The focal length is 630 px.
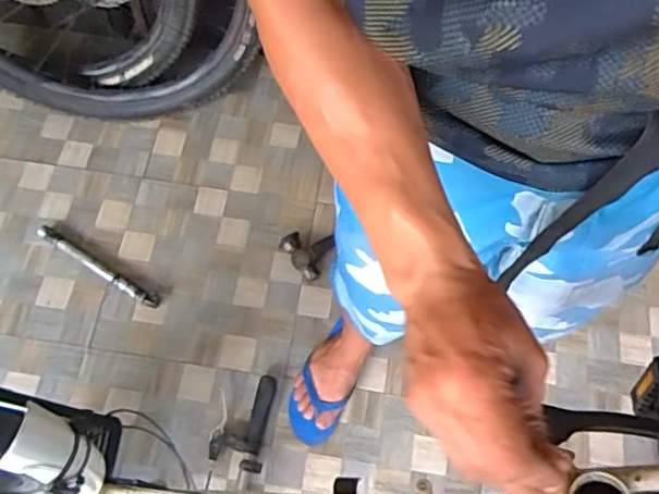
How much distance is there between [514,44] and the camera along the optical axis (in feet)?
0.98

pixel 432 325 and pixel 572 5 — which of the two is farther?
pixel 432 325

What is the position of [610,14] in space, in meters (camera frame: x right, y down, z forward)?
(0.120, -0.100, 0.269)

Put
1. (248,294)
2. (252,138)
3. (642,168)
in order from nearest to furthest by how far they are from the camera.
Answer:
(642,168), (248,294), (252,138)

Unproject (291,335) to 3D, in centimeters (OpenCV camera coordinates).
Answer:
(-7.7, 17.9, 127.2)

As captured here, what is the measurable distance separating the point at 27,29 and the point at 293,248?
88.1 centimetres

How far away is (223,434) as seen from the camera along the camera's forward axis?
45.85 inches

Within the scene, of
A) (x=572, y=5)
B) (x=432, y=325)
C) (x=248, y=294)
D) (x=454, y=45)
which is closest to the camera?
(x=572, y=5)

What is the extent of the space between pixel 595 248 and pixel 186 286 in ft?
3.08

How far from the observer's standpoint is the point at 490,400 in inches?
12.49

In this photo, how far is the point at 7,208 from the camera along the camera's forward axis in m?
1.39

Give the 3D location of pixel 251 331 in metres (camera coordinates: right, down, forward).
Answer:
(-0.158, 0.171, 1.277)

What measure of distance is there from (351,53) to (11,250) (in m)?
1.18

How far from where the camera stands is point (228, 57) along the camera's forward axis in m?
1.36

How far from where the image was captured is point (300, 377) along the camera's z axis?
1.23m

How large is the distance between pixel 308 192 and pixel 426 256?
1041mm

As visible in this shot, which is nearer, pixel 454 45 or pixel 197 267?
pixel 454 45

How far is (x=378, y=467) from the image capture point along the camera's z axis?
1173 millimetres

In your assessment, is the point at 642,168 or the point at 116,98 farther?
the point at 116,98

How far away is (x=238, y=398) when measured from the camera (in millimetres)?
1213

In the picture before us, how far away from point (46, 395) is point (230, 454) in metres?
0.38

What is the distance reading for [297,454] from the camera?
3.901 feet

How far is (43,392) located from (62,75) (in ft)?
2.23
